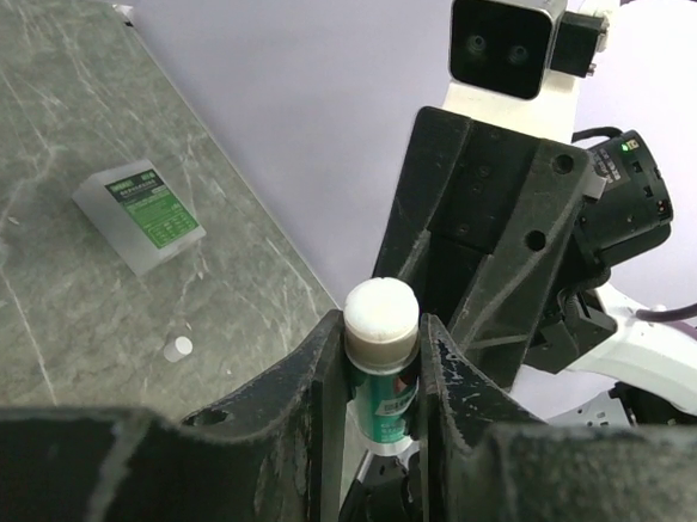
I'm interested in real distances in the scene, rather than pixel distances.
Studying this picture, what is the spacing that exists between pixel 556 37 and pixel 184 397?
1.567ft

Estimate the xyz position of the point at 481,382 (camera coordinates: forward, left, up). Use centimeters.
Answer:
(9.1, -2.4, -2.2)

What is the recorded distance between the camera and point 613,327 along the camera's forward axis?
0.327 metres

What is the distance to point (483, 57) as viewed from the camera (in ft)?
0.690

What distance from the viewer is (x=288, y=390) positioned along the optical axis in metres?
0.090

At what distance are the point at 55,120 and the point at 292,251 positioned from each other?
0.345 metres

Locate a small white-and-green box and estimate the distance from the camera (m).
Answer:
[139,216], 0.551 m

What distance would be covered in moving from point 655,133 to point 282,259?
1.809 ft

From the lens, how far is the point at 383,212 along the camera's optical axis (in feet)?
2.645

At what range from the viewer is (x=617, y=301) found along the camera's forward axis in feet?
1.173

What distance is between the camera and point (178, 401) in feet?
1.736

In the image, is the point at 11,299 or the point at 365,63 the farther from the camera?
the point at 365,63

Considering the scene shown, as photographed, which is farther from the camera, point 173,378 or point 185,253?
point 185,253

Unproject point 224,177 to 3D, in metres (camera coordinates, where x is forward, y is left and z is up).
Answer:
(0.772, 0.177, 0.121)

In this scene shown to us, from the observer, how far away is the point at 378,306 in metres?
0.118

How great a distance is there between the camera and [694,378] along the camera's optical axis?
1.251ft

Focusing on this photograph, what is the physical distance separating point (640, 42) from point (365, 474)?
0.663 m

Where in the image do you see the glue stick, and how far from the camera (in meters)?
(381, 390), 0.131 meters

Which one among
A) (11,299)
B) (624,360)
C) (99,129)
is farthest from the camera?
(99,129)
